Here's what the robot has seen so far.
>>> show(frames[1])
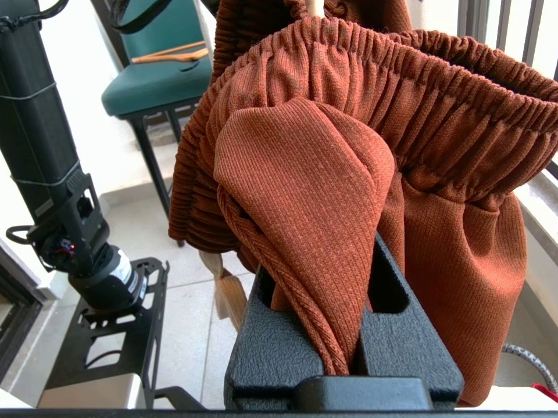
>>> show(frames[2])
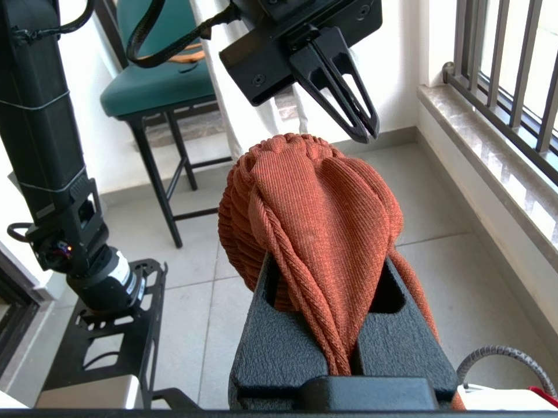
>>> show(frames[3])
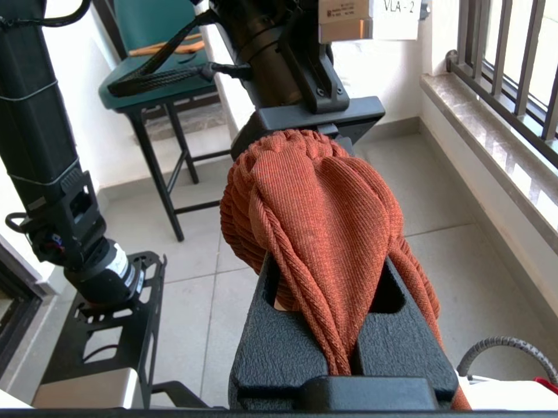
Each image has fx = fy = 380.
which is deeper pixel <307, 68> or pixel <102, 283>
pixel <102, 283>

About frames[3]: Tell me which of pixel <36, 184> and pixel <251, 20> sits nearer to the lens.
pixel <251, 20>

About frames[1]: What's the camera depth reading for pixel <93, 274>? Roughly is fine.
~0.55 m

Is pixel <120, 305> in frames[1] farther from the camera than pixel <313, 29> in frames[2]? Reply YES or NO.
YES

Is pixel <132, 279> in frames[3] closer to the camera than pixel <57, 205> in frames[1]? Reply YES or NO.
NO

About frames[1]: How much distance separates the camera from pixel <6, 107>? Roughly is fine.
~0.36 m

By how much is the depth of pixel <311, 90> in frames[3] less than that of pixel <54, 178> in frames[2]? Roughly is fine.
0.16 m

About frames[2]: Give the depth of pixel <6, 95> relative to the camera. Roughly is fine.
~0.36 m

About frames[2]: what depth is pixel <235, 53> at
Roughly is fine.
~0.25 m

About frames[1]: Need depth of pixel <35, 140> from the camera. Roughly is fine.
~0.38 m

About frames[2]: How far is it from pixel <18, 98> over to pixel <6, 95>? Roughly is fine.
~0.01 m

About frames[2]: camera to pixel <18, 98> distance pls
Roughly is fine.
~0.36 m

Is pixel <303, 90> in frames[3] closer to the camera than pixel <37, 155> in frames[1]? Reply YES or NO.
YES

